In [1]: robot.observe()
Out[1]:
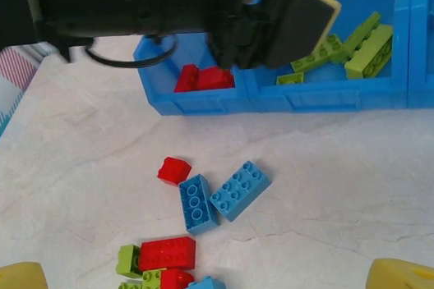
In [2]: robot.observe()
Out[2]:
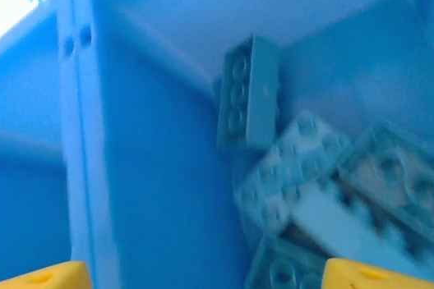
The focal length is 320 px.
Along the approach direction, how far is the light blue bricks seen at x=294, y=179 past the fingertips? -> 7.9 centimeters
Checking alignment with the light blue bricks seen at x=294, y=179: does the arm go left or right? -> right
